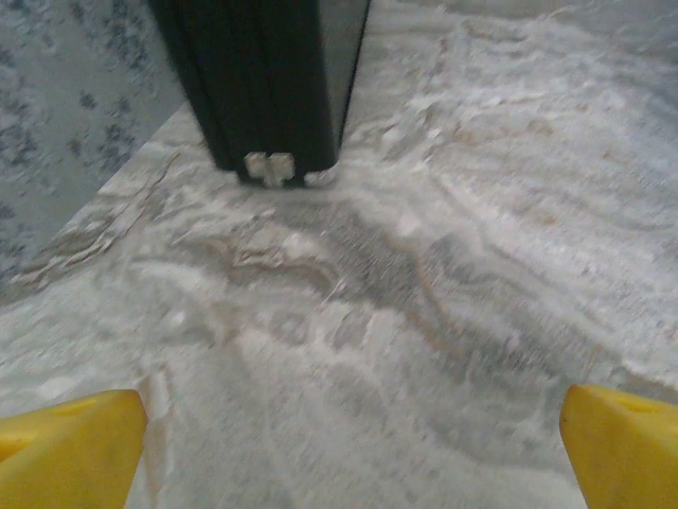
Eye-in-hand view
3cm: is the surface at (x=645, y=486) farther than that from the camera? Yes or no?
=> yes
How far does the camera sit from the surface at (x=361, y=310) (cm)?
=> about 17.8cm
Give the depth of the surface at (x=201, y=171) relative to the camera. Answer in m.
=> about 0.245m
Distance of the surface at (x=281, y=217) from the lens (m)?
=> about 0.215m
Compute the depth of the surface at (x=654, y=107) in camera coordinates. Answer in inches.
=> about 9.6in
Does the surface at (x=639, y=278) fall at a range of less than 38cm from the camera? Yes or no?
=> yes
